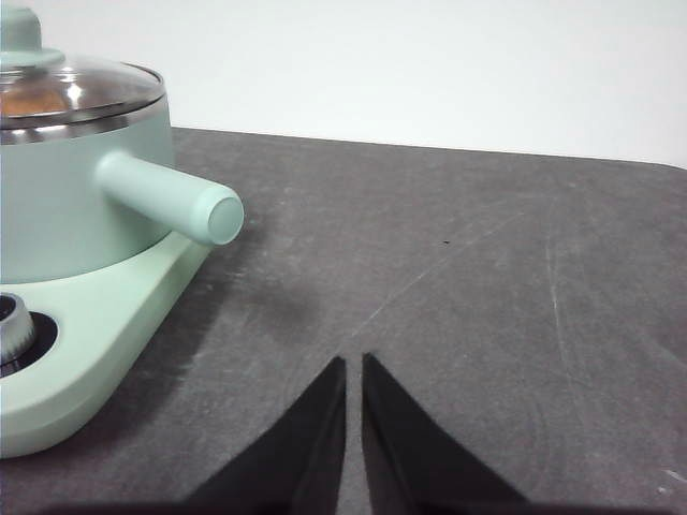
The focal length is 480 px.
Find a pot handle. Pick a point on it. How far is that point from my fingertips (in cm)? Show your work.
Where the fingertips would meet: pixel (355, 372), depth ≈ 12.3 cm
Pot handle: pixel (173, 197), depth ≈ 23.9 cm
Forward = object depth - fingertip depth = 23.9 - 12.3 = 11.6 cm
Right of the fingertips ≈ -8.9 cm
Down from the fingertips ≈ -5.8 cm
Straight-line distance = √(forward² + right² + down²) = √(11.6² + (-8.9)² + (-5.8)²) = 15.7 cm
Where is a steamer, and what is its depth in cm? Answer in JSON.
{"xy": [64, 205], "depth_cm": 26.2}
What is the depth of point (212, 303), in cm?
36.1
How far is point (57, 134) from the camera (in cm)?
24.6
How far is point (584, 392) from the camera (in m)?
0.30
